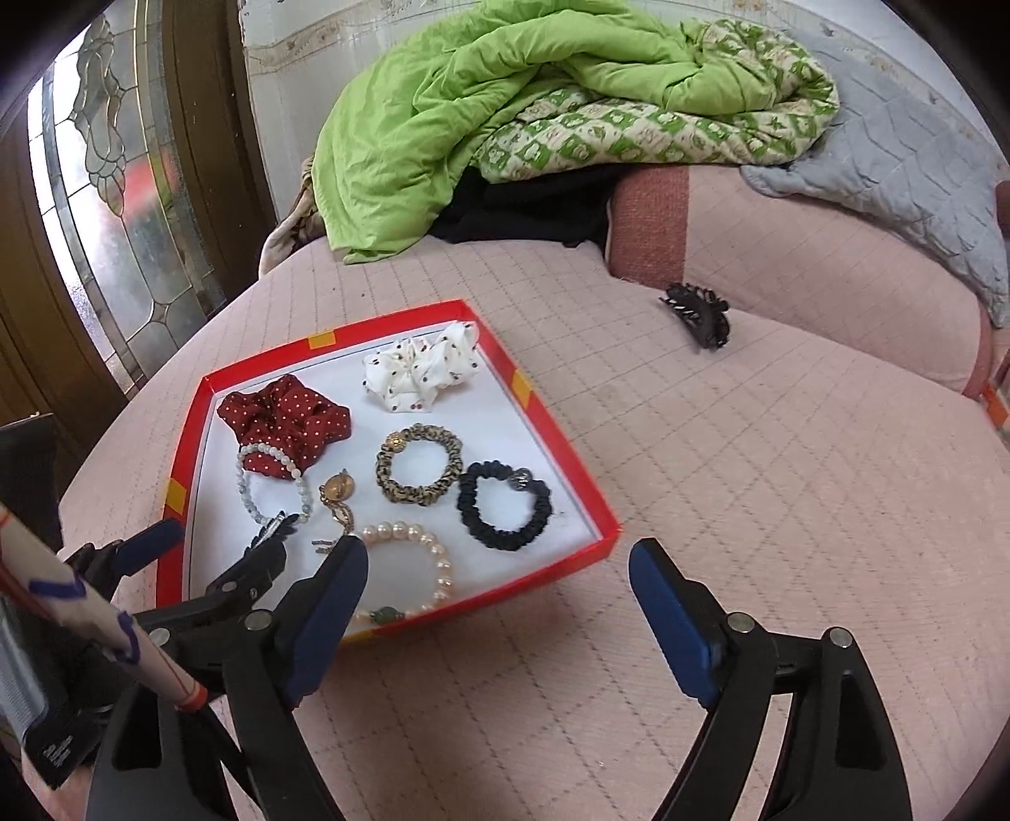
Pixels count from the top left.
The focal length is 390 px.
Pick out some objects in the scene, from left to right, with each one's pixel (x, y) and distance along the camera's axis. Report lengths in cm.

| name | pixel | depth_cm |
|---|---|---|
| red-bordered white tray | [202, 494] | 23.0 |
| red polka dot scrunchie | [292, 417] | 24.2 |
| gold brooch | [333, 493] | 22.2 |
| pearl bracelet | [370, 535] | 20.5 |
| leopard print hair tie | [396, 441] | 24.6 |
| white polka dot scrunchie | [408, 376] | 26.6 |
| black hair tie | [521, 479] | 22.5 |
| black cloth | [569, 208] | 48.3 |
| black hair claw clip | [702, 311] | 33.3 |

